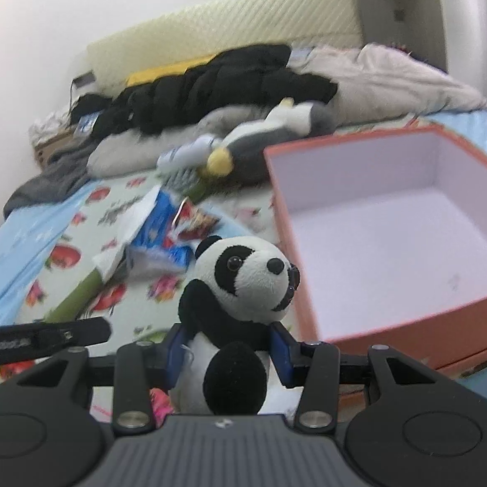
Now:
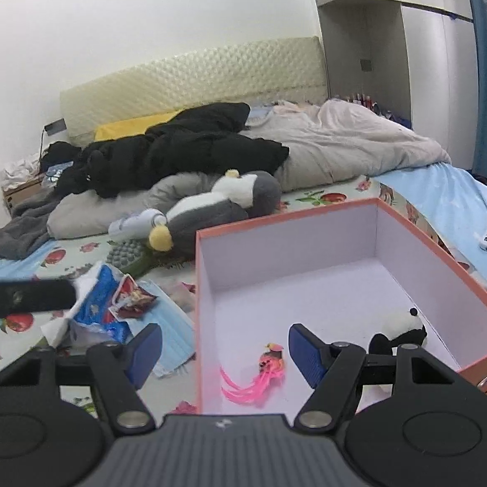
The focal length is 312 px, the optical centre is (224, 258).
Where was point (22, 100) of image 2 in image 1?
[47, 57]
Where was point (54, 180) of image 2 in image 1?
[86, 129]
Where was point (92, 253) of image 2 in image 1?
[140, 187]
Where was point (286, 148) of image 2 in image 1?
[335, 85]
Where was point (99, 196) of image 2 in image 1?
[142, 133]
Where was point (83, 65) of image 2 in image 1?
[109, 18]
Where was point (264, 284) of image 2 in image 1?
[330, 207]
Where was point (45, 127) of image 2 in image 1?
[74, 81]
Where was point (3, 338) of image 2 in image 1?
[48, 277]
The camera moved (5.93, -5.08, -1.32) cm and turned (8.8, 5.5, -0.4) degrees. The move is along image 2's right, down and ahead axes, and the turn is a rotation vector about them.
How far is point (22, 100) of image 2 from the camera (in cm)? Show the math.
Same point in image 1: (47, 57)
Lens distortion: too large to triangulate
Depth by eye ≈ 178.8 cm
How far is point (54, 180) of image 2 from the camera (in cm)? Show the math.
Same point in image 1: (86, 129)
Lens distortion: too large to triangulate
Depth by eye ≈ 161.2 cm
